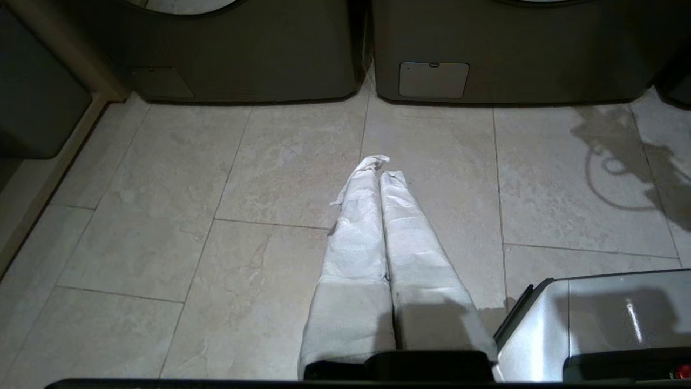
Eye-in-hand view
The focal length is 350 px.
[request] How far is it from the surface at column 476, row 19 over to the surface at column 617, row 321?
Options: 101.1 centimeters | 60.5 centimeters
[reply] 60.5 centimeters
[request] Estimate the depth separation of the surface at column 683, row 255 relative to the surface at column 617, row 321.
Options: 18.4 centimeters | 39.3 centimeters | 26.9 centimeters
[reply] 26.9 centimeters
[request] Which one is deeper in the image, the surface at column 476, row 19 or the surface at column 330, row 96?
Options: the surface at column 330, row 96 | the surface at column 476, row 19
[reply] the surface at column 330, row 96
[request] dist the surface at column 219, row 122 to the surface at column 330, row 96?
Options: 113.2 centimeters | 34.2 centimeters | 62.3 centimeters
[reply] 34.2 centimeters
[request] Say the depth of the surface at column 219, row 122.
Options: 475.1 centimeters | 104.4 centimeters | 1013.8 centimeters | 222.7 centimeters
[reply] 104.4 centimeters
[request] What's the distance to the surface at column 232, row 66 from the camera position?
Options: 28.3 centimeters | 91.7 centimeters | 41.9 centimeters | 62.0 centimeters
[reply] 91.7 centimeters
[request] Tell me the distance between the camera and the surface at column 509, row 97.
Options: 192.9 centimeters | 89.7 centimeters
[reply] 89.7 centimeters
